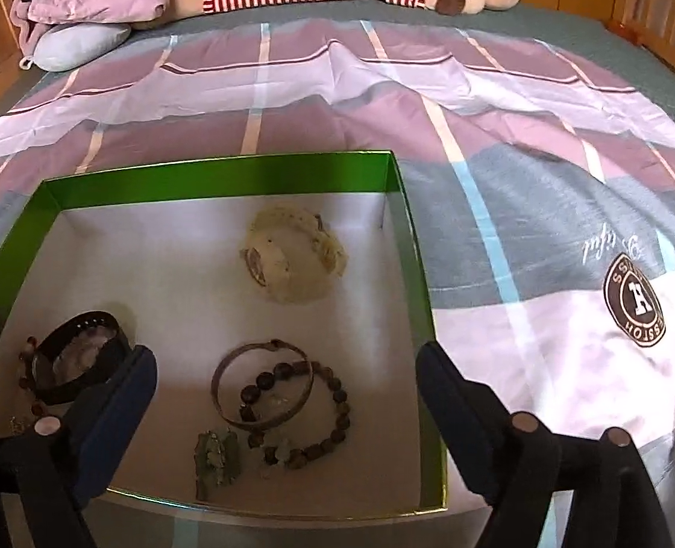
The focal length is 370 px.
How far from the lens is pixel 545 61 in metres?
0.52

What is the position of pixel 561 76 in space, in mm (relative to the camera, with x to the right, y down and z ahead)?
(401, -324, 488)

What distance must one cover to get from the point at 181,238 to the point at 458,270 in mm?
215

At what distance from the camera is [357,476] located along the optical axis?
0.599 feet

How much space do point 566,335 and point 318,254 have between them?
0.617 ft

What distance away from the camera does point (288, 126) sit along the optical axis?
0.37m

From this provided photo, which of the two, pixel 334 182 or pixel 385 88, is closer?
pixel 334 182

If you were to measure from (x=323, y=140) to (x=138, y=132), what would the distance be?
0.755 ft

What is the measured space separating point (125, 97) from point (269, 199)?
349 mm

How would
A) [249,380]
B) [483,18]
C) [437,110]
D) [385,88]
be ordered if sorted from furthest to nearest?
[483,18], [385,88], [437,110], [249,380]

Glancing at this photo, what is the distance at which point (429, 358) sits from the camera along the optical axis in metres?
0.10

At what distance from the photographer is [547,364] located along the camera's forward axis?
21.7 cm

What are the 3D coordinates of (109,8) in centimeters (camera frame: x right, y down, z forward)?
(-44.0, -53.2, 49.4)

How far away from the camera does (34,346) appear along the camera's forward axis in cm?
19.5

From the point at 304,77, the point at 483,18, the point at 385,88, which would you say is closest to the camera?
the point at 385,88

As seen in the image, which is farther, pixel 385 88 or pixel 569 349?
pixel 385 88

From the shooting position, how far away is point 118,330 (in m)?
0.21

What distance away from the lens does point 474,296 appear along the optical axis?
25.1 cm

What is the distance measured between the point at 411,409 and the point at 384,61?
1.564 feet

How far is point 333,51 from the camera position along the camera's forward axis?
1.490 ft

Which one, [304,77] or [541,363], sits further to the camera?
[304,77]

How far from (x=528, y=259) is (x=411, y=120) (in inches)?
7.19

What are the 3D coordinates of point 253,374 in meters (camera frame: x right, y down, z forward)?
(-0.050, 0.062, 0.216)
